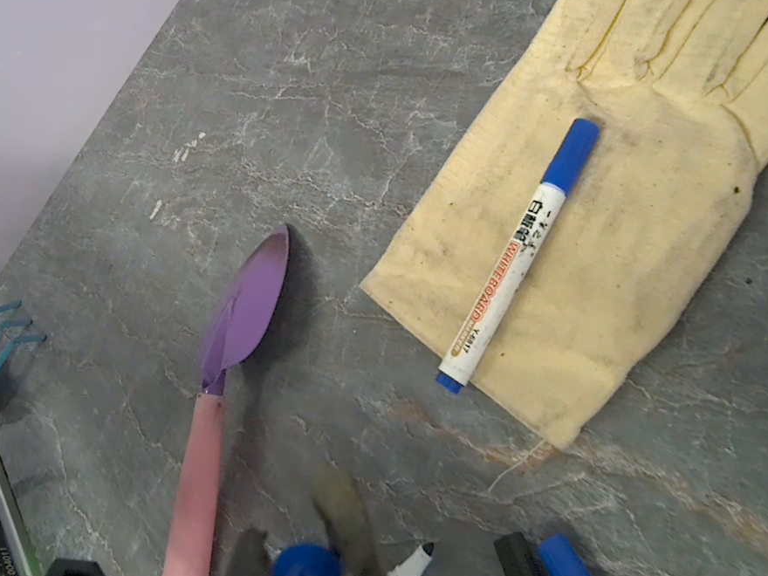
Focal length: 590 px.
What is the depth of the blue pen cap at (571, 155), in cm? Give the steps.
Real size: about 3.4 cm
Edges: (555, 186), (590, 121)
Size in the image = sqrt((590 - 555)^2 + (186 - 121)^2) = 74 px
Depth = focal length * real size / size in the image = 590 * 3.4 / 74 = 27.1 cm
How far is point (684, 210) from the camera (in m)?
0.250
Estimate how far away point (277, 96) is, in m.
0.455
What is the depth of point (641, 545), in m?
0.226
